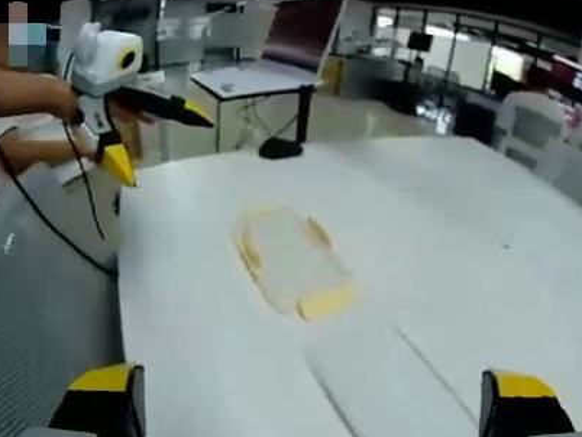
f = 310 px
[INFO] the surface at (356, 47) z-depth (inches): 198.6
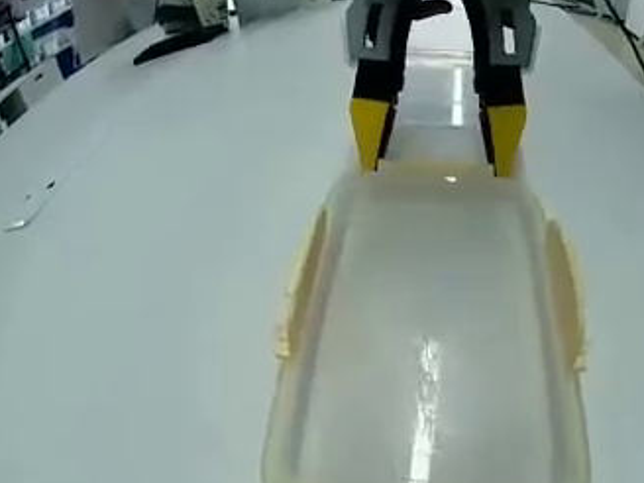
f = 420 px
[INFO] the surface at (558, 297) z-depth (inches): 5.9
